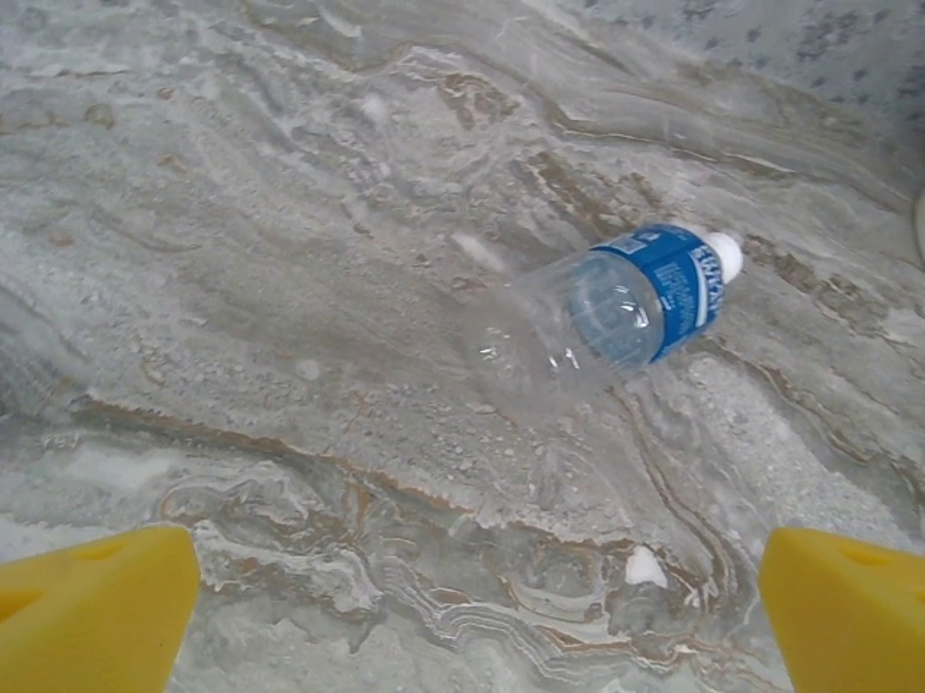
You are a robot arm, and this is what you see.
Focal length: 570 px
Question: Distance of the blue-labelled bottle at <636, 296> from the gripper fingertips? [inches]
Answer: approx. 7.3 inches

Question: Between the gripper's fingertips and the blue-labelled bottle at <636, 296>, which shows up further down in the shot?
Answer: the gripper's fingertips

